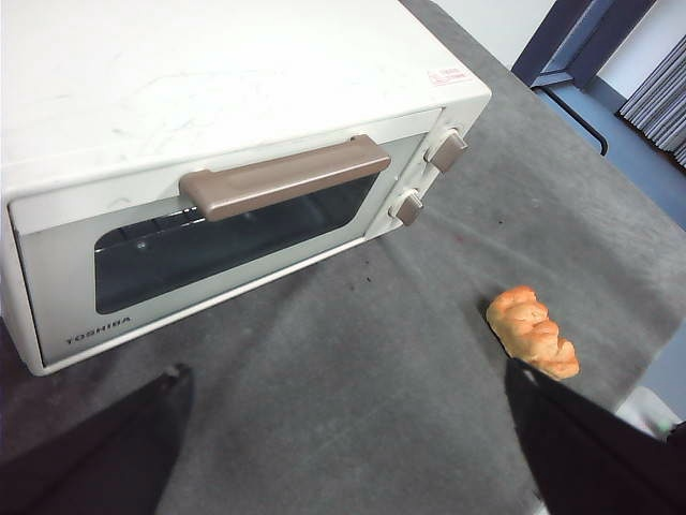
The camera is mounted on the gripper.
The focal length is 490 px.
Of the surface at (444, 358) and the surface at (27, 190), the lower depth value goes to the surface at (27, 190).
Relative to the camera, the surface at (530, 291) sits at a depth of 52 cm.
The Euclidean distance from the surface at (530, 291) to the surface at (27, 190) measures 46 cm.
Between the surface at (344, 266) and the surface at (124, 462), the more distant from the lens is the surface at (344, 266).
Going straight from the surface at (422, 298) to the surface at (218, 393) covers 24 cm.
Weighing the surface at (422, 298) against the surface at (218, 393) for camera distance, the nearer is the surface at (218, 393).
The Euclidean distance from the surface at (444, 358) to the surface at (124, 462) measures 42 cm.
